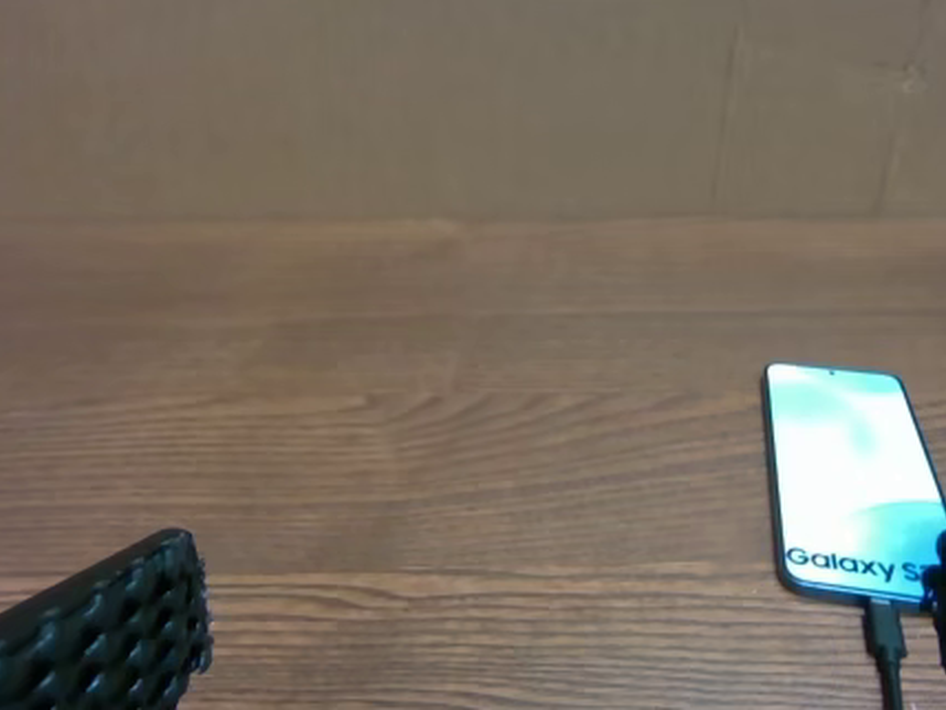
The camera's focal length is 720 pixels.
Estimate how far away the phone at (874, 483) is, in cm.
34.7
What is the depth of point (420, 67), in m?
0.564
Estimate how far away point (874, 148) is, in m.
0.605
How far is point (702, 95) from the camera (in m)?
0.580
